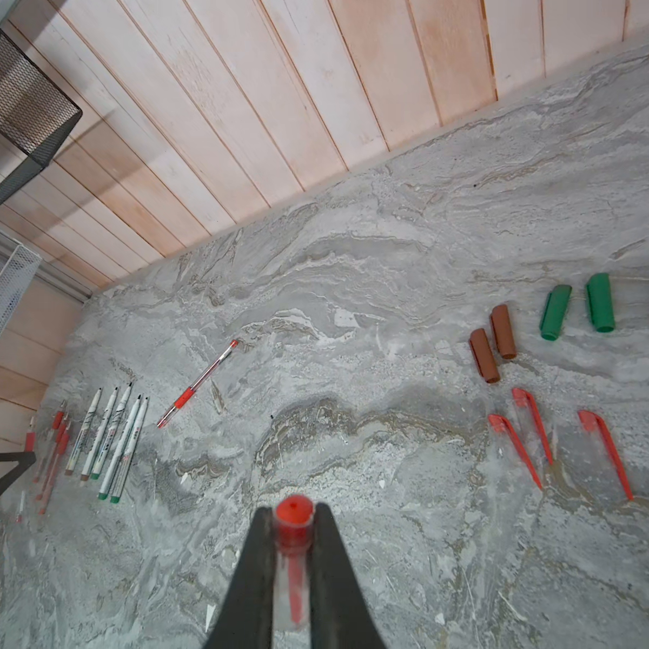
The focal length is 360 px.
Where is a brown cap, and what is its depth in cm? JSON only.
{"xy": [478, 341], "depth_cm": 29.6}
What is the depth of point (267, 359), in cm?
43.5
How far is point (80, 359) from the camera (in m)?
0.726
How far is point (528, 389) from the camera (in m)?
0.270
